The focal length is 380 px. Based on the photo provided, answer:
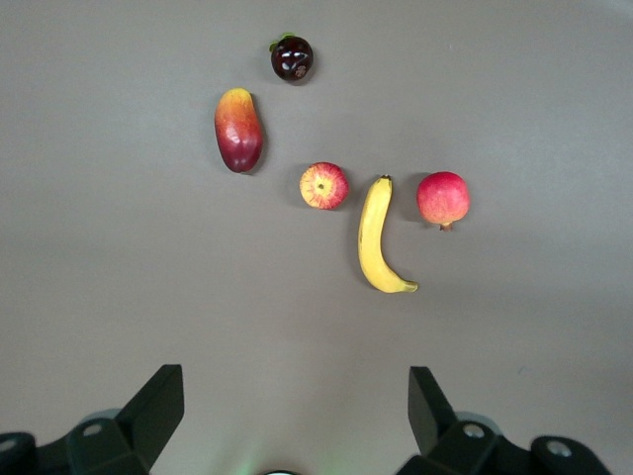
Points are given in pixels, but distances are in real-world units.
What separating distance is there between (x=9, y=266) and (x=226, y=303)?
0.385 m

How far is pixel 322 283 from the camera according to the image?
2.116 feet

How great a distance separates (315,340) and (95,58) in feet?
1.886

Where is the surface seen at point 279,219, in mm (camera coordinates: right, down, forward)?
(-66, -37, 628)

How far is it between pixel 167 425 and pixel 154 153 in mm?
566

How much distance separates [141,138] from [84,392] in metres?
0.478

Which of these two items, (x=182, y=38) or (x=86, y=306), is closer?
(x=182, y=38)

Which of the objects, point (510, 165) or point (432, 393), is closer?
point (432, 393)

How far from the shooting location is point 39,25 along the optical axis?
0.587m

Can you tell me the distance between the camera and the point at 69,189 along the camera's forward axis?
633 mm

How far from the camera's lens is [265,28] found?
1.884 ft

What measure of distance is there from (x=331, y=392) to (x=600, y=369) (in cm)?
46.2

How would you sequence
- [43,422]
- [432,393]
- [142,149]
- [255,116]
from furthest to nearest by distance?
[43,422] → [142,149] → [255,116] → [432,393]

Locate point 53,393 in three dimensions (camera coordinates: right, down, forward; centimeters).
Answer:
(-49.3, 28.1, 70.5)

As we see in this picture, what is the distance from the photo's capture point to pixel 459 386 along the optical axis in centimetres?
66.5

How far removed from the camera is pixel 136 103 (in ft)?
1.977

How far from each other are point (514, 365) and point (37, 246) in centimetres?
84.6

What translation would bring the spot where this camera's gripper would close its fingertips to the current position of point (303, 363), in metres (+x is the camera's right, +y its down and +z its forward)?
(-0.019, 0.152, 0.508)

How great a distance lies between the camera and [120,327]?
675mm

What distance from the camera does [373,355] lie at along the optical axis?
26.11 inches

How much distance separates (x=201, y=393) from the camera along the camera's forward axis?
0.692 m

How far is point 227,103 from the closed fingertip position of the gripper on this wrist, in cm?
48.2

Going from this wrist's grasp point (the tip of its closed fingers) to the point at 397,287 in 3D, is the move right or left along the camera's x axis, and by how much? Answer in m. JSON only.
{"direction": "right", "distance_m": 0.134}

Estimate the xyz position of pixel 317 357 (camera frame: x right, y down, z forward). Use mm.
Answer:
(-3, 202, 669)

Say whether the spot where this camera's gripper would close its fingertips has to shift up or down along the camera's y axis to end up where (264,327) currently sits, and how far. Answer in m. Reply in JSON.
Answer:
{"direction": "down", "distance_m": 0.085}

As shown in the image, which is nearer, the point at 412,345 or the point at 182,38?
the point at 182,38

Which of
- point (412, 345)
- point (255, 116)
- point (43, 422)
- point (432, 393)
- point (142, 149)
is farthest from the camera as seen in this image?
point (43, 422)
